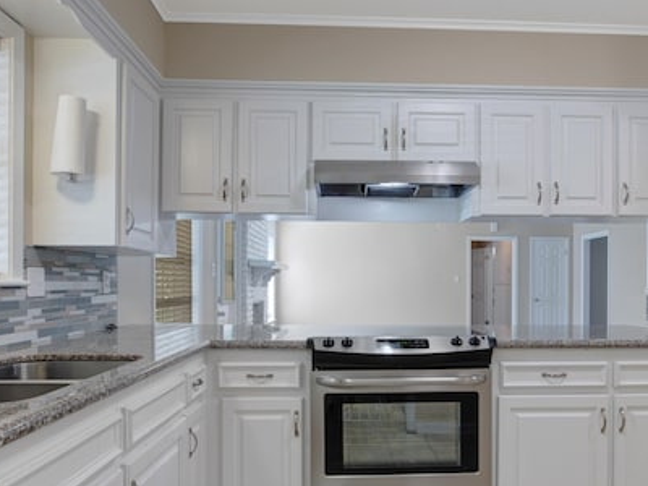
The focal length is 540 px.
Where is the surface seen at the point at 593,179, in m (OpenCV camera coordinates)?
(1.39, -0.33, 2.72)

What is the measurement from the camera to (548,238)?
6112 millimetres

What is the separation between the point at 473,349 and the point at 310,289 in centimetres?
395

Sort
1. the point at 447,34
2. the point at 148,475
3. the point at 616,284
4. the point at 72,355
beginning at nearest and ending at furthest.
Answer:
the point at 148,475
the point at 72,355
the point at 447,34
the point at 616,284

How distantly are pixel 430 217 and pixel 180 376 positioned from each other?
165 centimetres

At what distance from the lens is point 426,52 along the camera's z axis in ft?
9.32

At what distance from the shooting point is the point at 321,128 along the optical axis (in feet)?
9.24

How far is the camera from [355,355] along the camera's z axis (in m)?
2.31

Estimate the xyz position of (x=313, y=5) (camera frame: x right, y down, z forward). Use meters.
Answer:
(-0.04, -1.16, 2.77)

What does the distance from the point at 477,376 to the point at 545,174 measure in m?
1.14

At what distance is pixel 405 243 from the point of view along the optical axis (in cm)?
628

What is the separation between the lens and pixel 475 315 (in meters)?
7.23

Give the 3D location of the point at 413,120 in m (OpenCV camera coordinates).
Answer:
(0.47, -0.62, 2.80)

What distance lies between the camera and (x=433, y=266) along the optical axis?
6.31m

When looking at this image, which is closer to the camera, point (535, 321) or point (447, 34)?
point (447, 34)

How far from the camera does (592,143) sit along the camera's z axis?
2735 mm

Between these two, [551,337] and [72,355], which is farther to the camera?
[551,337]

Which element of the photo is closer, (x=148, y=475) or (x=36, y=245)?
(x=148, y=475)

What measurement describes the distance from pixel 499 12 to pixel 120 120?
1.87 m

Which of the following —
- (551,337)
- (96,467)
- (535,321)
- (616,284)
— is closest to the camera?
(96,467)

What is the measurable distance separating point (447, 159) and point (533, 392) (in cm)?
122

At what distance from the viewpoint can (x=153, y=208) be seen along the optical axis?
2723 mm

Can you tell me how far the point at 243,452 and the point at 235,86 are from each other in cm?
179
